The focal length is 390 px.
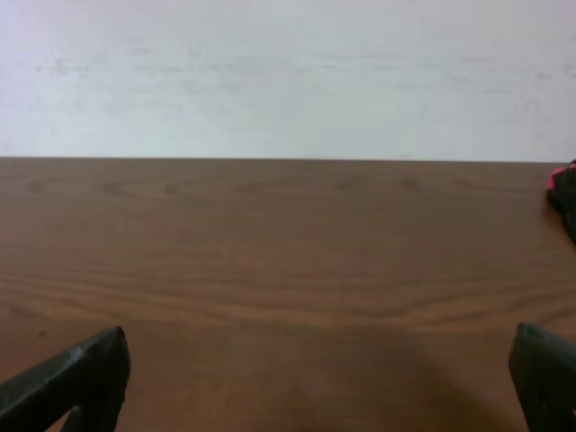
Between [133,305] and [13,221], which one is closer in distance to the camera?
[133,305]

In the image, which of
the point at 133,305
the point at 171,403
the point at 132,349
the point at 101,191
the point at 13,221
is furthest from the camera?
the point at 101,191

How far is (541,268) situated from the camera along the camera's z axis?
1.194ft

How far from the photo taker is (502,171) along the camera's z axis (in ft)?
1.794

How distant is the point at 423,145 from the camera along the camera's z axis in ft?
1.852

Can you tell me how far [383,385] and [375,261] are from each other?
5.55 inches

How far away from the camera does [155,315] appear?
0.342 metres

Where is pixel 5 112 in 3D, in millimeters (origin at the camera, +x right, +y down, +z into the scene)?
(-440, -162, 636)

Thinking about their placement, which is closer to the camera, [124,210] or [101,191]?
[124,210]

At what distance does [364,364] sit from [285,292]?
10.1 cm

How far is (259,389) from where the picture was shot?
0.274 meters

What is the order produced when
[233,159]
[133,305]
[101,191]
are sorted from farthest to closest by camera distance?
[233,159]
[101,191]
[133,305]

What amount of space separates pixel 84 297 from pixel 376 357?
265mm

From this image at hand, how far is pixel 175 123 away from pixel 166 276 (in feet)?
0.987

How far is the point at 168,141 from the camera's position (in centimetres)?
62.2

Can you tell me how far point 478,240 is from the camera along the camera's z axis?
0.408 m

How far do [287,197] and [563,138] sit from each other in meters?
0.407

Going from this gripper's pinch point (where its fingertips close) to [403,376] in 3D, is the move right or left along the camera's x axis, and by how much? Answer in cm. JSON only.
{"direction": "right", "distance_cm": 7.7}

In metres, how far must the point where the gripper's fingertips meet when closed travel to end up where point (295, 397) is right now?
0.194

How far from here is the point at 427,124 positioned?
0.548 meters

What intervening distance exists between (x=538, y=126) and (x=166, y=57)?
0.534 meters

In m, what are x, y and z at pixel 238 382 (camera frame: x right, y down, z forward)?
(-0.035, 0.119, 0.281)

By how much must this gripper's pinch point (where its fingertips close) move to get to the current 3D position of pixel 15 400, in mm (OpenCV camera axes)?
(-50, -5, -30)

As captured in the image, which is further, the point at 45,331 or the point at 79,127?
the point at 79,127

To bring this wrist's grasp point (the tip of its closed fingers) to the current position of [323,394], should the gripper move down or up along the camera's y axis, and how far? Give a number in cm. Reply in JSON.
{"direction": "down", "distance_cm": 8.9}

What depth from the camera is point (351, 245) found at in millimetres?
412

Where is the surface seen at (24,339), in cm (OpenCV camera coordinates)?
(-21.1, 9.9, 32.7)
